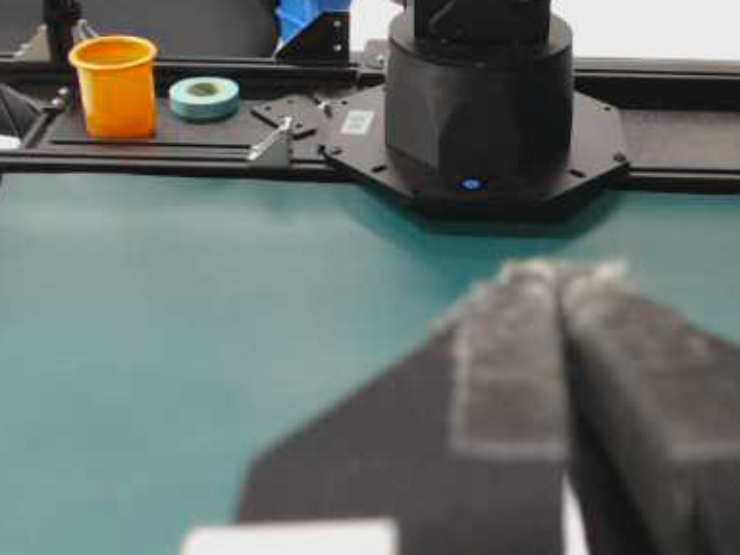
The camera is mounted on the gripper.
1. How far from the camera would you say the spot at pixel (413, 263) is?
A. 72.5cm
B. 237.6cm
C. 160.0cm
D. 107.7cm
A
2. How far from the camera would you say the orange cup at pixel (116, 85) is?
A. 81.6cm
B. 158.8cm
A
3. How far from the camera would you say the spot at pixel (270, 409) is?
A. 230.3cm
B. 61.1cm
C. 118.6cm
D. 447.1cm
B
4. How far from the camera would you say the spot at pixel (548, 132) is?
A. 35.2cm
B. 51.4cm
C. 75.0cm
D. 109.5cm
C
